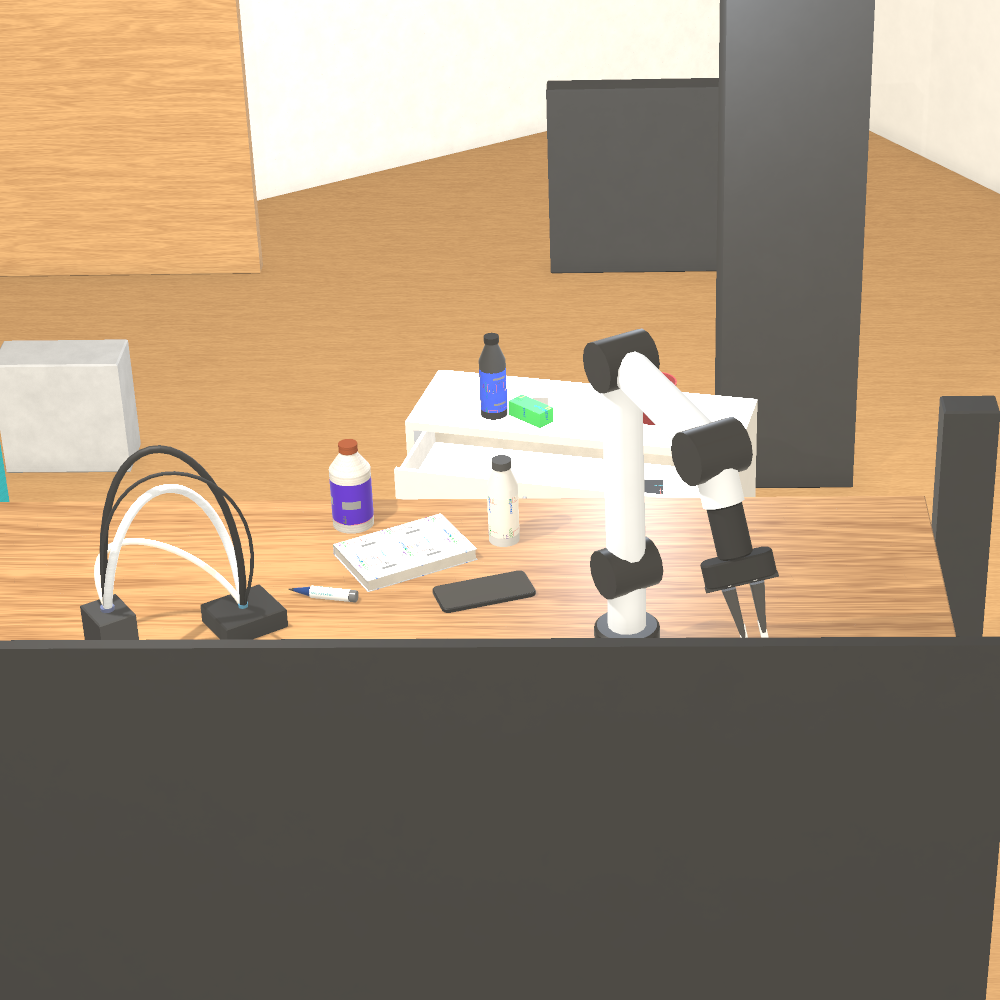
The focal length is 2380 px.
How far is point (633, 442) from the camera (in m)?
3.249
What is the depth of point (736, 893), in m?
3.160
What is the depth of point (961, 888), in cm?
313.9
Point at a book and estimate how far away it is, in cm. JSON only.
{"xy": [404, 552], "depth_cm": 364.2}
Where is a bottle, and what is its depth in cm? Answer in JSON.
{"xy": [502, 503], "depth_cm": 364.6}
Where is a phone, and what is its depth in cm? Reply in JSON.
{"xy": [483, 591], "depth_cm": 355.8}
